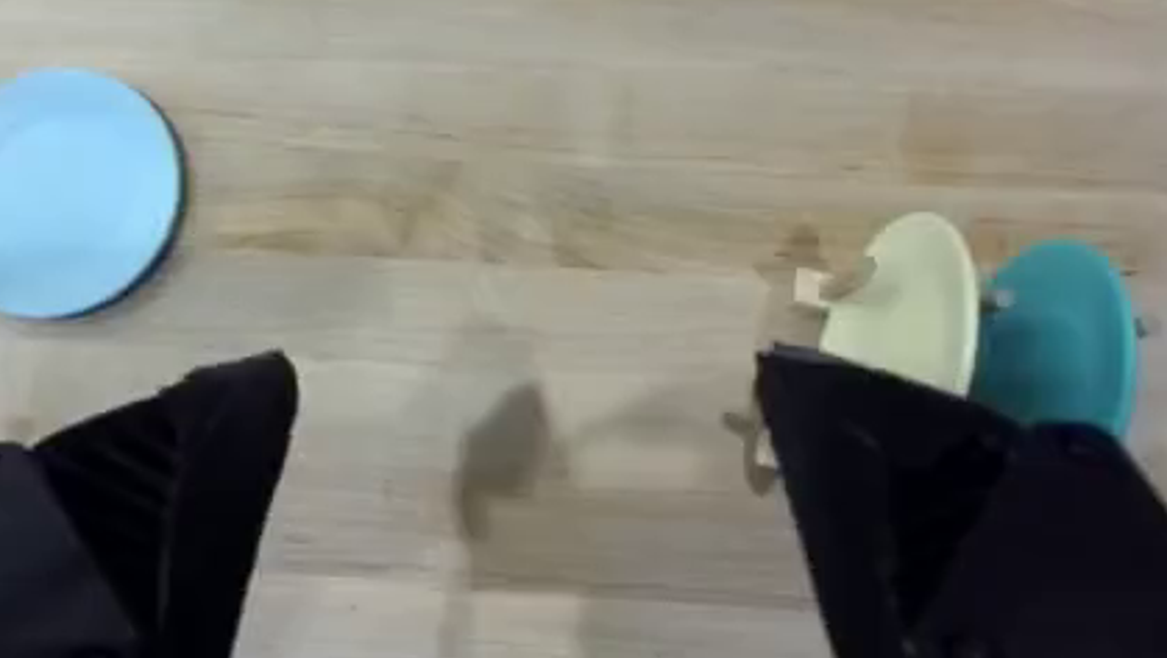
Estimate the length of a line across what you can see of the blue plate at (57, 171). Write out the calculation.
True size ~ 11.3 cm
Opposite edges: (54, 71), (54, 316)
Size in the image = 316 - 71 = 245 px
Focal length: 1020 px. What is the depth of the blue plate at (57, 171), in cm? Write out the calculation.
Depth = focal length * true size / size in the image = 1020 * 11.3 / 245 = 47.0 cm
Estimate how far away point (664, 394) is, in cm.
43.2
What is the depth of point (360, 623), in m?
0.42
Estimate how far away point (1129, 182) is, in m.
0.44
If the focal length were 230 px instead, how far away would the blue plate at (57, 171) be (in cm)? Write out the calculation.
Depth = focal length * true size / size in the image = 230 * 11.3 / 245 = 10.6 cm
